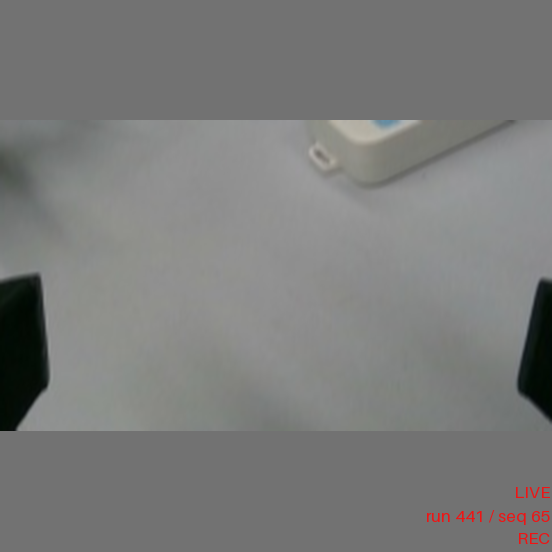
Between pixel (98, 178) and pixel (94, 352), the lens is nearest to pixel (94, 352).
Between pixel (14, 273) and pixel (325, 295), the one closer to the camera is pixel (325, 295).
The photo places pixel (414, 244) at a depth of 9 in.
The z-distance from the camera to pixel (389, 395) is 7 in.
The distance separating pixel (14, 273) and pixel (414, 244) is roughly 9 in.
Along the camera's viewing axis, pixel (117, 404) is 8 in out.
